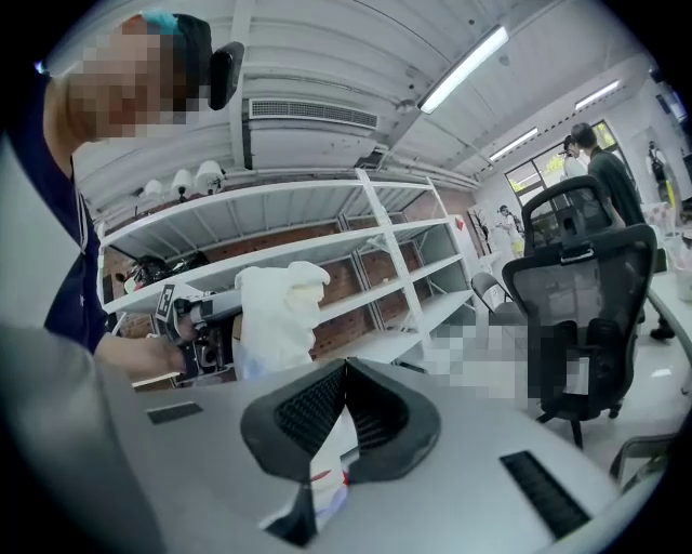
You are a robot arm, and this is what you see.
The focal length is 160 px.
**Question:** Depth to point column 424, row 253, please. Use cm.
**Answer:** approximately 204.6 cm

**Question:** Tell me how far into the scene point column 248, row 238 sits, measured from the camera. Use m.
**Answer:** approximately 1.292 m

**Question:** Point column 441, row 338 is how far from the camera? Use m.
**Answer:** approximately 1.631 m

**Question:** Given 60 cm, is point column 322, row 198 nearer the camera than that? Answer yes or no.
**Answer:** no

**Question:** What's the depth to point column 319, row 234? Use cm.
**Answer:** approximately 165.0 cm

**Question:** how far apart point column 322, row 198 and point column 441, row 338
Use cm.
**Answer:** approximately 187.3 cm

